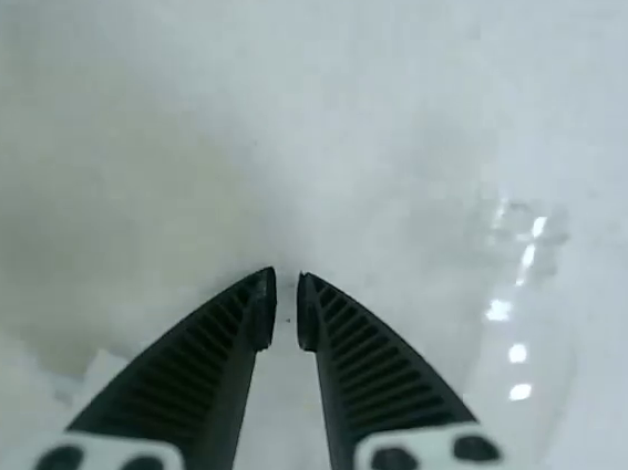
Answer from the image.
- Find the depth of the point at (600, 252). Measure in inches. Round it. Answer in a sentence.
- The estimated depth of the point at (600, 252) from the camera is 6 inches.
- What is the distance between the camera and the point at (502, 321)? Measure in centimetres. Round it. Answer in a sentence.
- The point at (502, 321) sits 15 centimetres from the camera.
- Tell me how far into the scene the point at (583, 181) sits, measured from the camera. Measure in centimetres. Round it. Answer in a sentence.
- The point at (583, 181) has a depth from the camera of 13 centimetres.
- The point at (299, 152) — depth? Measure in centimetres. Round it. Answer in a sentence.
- The camera is separated from the point at (299, 152) by 13 centimetres.
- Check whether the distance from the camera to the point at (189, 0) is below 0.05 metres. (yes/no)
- No
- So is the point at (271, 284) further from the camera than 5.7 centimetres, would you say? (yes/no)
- Yes
